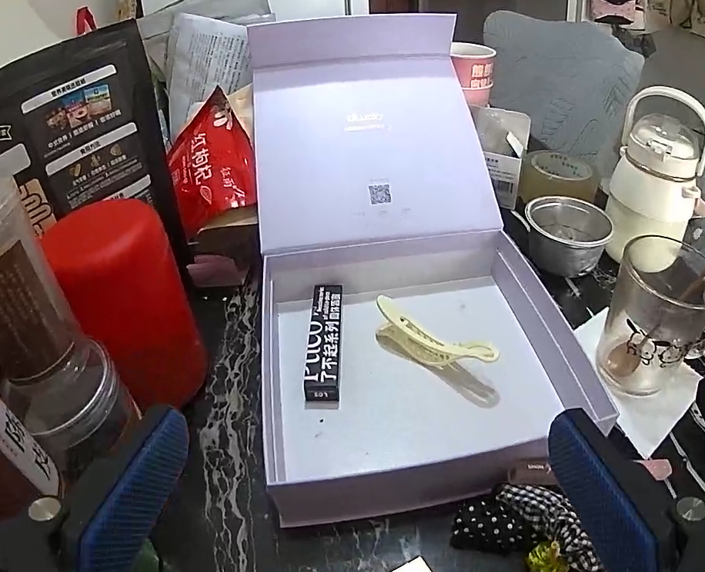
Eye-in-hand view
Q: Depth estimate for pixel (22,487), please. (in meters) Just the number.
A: 0.162
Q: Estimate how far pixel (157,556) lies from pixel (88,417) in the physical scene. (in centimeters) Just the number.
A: 10.5
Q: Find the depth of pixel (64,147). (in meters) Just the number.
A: 0.308
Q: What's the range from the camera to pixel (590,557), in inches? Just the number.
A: 7.8
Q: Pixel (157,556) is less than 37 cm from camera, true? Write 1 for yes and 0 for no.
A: 1
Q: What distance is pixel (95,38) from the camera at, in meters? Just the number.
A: 0.300
